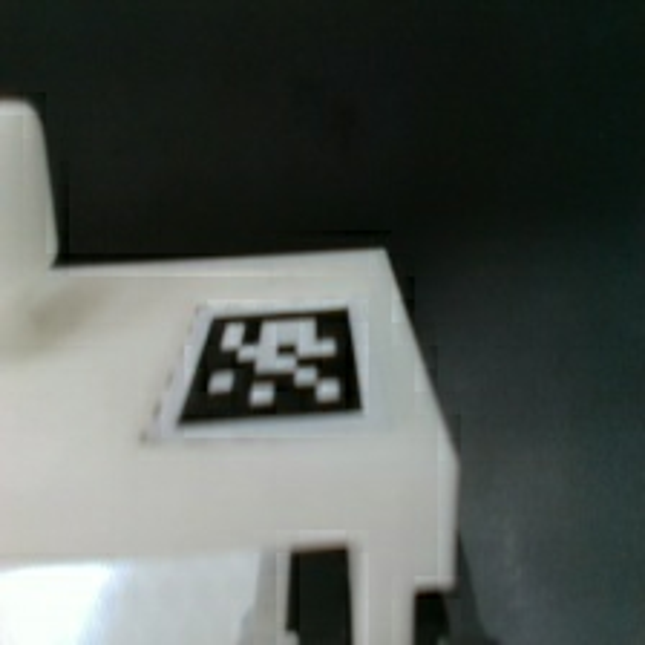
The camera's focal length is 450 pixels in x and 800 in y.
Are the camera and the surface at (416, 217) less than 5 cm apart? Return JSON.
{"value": false}
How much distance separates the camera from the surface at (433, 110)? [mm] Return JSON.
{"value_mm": 91}
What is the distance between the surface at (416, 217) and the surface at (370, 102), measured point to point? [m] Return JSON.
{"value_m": 0.016}
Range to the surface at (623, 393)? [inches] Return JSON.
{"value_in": 4.0}
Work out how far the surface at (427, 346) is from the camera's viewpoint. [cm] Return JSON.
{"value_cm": 9.9}
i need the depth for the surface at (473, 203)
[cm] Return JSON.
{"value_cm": 9.4}
